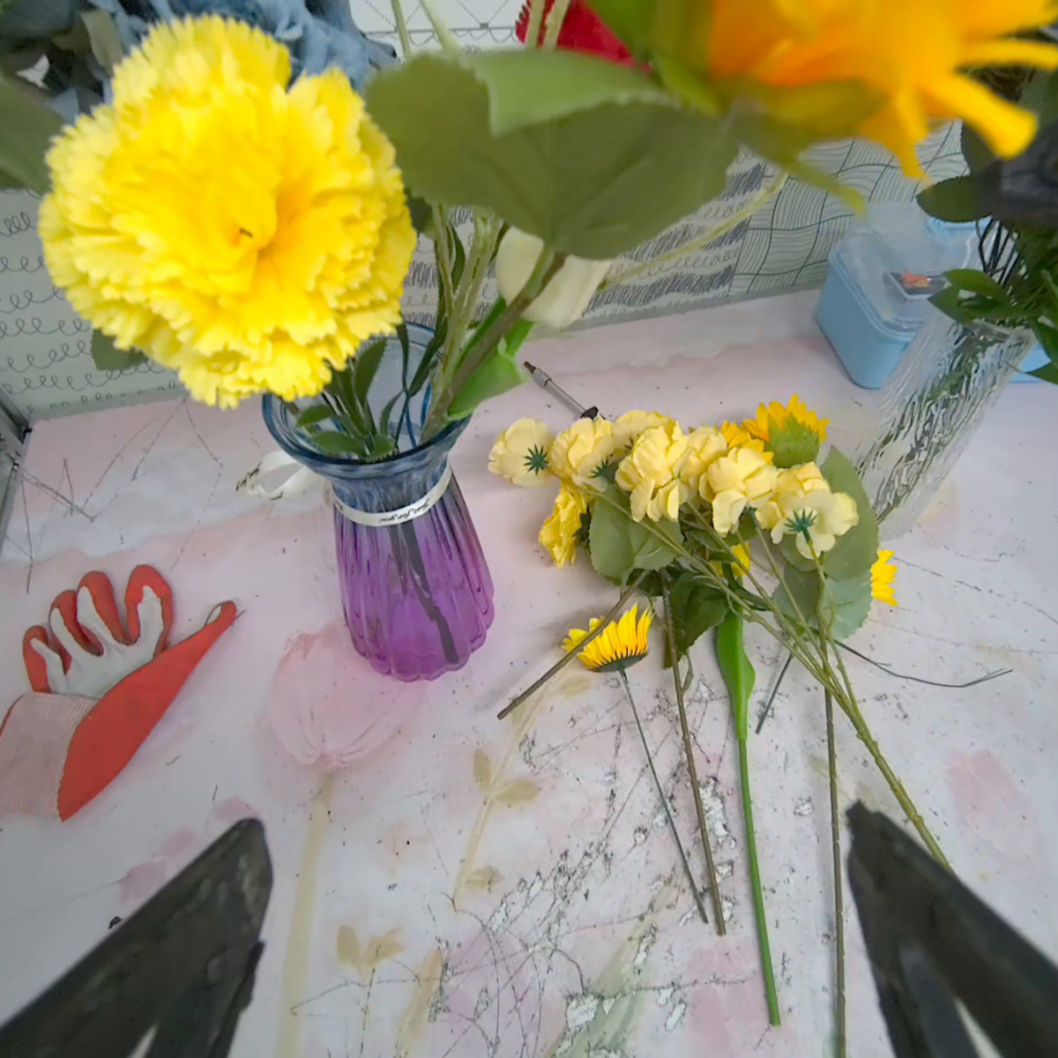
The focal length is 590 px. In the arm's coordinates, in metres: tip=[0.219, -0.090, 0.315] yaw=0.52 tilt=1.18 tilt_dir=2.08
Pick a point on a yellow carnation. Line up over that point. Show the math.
Yellow carnation: at (225, 210)
Going straight down, the gripper lands at: (539, 998)
Gap right in the image ≈ -0.076 m
Gap up in the image ≈ 0.109 m
Image right, in the arm's axes = (cos(yaw), sin(yaw)) = (cos(0.52), sin(0.52)) = (0.868, 0.497)
Image up, in the arm's axes = (-sin(yaw), cos(yaw)) = (-0.497, 0.868)
Move = gap right × image right + gap up × image up = -0.076 × (0.868, 0.497) + 0.109 × (-0.497, 0.868) = (-0.120, 0.057) m
Target = tip + move = (0.219, -0.090) + (-0.120, 0.057) = (0.099, -0.033) m
Distance to move = √((-0.120)² + 0.057²) = 0.133 m
Lined up before moving (within 0.02 m)? 0.133 ≥ 0.02, so no
